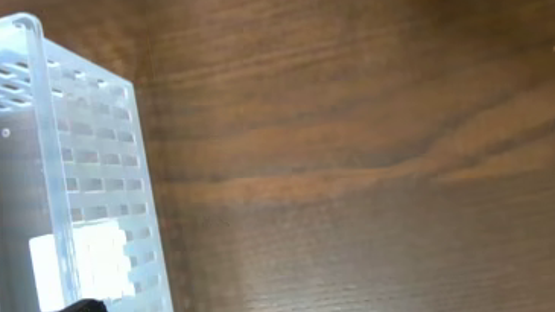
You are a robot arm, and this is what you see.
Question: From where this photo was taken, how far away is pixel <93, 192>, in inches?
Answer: 9.5 in

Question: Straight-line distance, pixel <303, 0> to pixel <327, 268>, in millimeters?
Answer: 151 mm

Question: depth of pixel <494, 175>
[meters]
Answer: 0.249 m

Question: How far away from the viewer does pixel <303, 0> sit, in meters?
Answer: 0.282 m

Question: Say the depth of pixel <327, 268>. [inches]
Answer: 10.7 in

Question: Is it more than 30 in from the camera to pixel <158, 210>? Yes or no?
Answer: no

